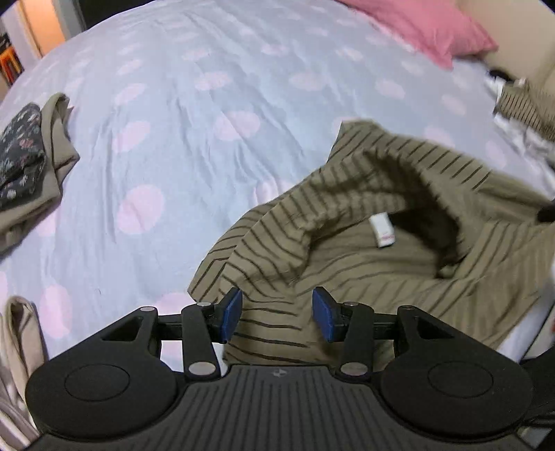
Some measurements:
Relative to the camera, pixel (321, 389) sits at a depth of 54 millimetres.
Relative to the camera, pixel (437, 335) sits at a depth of 76 millimetres.
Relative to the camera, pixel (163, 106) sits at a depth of 305 millimetres.
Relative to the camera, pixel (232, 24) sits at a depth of 405 millimetres.
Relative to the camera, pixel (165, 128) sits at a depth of 291 millimetres.
